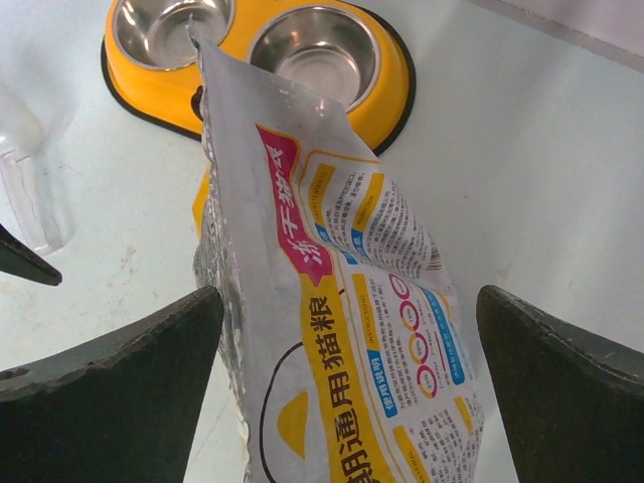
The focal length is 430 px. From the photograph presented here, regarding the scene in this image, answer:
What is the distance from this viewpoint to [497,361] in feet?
0.408

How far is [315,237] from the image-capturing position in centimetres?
23.7

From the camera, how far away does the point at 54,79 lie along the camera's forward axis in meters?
0.537

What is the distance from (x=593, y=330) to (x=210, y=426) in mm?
373

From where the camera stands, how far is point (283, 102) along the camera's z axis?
0.223m

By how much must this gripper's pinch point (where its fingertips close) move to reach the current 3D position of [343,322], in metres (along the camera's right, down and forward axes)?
(0.002, 0.023, 0.069)

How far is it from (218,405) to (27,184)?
12.64 inches

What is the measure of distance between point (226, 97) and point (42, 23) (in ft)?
1.706

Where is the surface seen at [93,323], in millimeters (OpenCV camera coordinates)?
(-235, 84, 458)

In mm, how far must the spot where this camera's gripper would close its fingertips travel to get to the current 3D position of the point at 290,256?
62

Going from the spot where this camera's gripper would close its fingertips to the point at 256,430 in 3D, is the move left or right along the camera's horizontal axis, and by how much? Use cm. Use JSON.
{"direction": "left", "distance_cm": 3.1}

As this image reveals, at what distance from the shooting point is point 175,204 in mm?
477

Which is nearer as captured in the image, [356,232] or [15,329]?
[356,232]

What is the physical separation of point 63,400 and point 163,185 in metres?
0.441

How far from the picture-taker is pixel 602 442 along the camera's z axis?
72 mm

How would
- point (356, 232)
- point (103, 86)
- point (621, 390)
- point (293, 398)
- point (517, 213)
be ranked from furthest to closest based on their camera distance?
1. point (103, 86)
2. point (517, 213)
3. point (356, 232)
4. point (293, 398)
5. point (621, 390)

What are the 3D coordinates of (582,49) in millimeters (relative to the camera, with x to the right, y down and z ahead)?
(288, -212, 458)

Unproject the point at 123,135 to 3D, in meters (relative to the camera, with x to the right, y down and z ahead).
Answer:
(-0.226, -0.121, 0.506)

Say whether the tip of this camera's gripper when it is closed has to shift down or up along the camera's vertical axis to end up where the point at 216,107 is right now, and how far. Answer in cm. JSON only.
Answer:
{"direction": "up", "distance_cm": 7.4}

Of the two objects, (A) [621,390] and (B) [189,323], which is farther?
(B) [189,323]

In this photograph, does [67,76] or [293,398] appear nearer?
[293,398]

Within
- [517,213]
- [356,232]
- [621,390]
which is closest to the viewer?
[621,390]

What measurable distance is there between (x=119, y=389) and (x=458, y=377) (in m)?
0.224

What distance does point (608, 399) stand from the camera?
70mm

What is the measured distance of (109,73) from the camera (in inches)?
20.70

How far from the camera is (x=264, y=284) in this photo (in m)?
0.177

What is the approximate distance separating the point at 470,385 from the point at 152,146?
0.415 m
